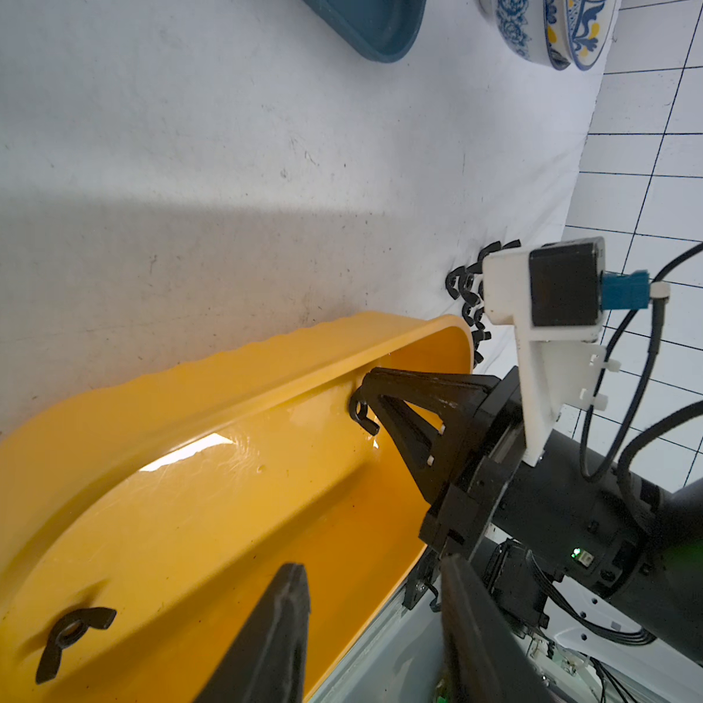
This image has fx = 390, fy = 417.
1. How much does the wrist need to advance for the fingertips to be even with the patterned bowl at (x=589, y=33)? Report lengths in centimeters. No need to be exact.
25
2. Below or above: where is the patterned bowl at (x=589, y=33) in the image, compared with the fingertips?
above
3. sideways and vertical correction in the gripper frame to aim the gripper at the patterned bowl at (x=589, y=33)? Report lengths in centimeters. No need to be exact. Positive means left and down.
[-15, -14]
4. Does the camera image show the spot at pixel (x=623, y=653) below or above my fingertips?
below
